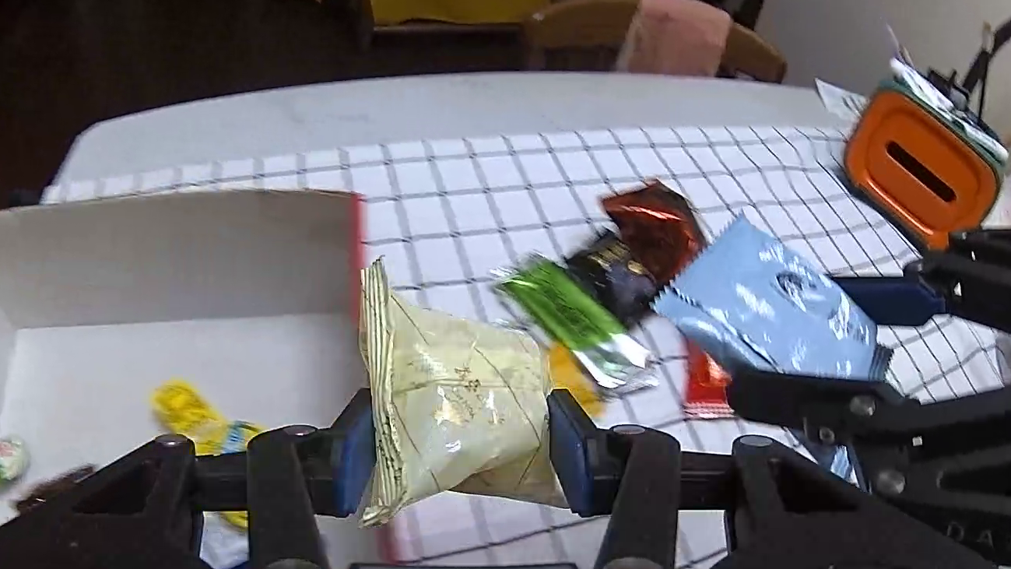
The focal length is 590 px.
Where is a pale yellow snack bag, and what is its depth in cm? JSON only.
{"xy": [452, 415], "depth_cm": 13.4}
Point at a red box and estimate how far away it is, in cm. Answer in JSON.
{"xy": [156, 281], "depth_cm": 33.8}
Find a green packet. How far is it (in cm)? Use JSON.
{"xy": [566, 317], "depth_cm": 38.4}
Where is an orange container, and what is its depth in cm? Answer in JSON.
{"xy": [922, 170], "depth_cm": 47.7}
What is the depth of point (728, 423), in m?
0.359
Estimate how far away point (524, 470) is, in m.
0.139
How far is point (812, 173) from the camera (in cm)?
57.6
